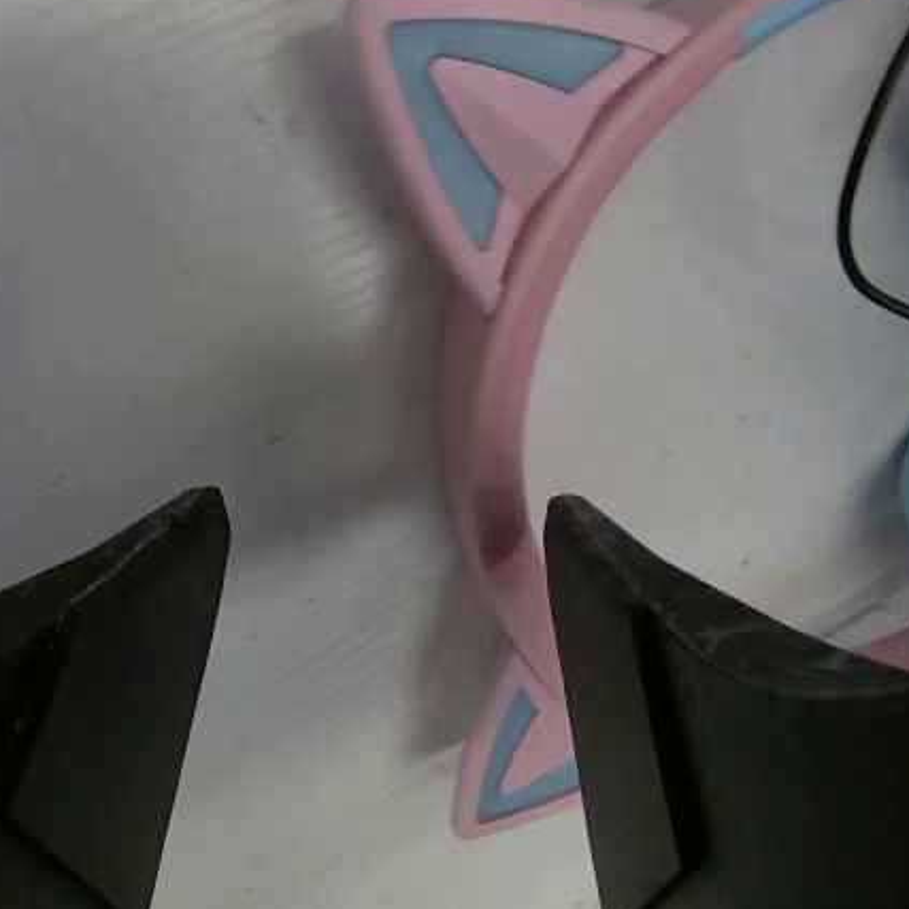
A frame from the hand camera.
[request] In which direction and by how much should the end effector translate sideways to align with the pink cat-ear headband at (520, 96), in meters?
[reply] Right 0.021 meters.
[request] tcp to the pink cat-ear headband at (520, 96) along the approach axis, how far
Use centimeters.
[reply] Roughly 3.3 centimeters.
